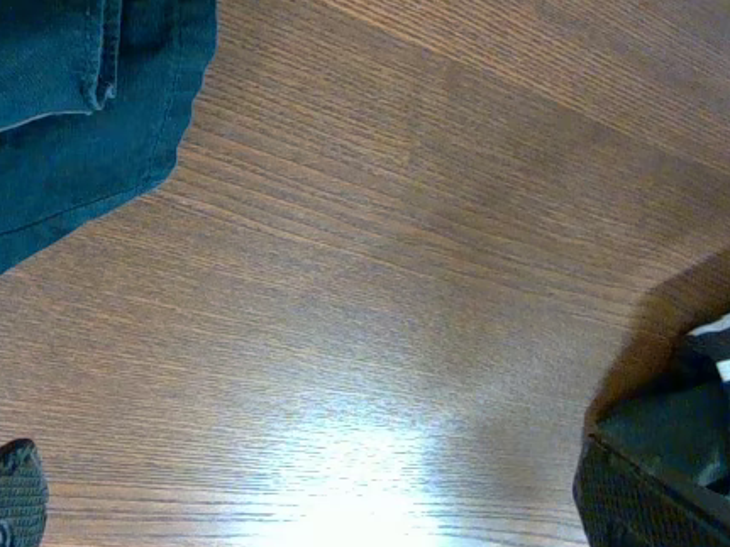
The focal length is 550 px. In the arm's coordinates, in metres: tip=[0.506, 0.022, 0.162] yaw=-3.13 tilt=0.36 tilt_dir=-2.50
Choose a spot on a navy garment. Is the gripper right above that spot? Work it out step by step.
Navy garment: at (11, 99)
Going straight down, the gripper lands at: (207, 257)
Gap right in the image ≈ -0.052 m
Gap up in the image ≈ 0.064 m
Image right, in the arm's axes = (cos(yaw), sin(yaw)) = (cos(-3.13), sin(-3.13)) = (-1.000, -0.012)
Image up, in the arm's axes = (-sin(yaw), cos(yaw)) = (0.012, -1.000)
Move = gap right × image right + gap up × image up = -0.052 × (-1.000, -0.012) + 0.064 × (0.012, -1.000) = (0.053, -0.063) m
New position = tip + move = (0.506, 0.022) + (0.053, -0.063) = (0.559, -0.041) m
Distance to move = √(0.053² + (-0.063)²) = 0.082 m
Lined up (within 0.02 m)? 0.082 ≥ 0.02, so no
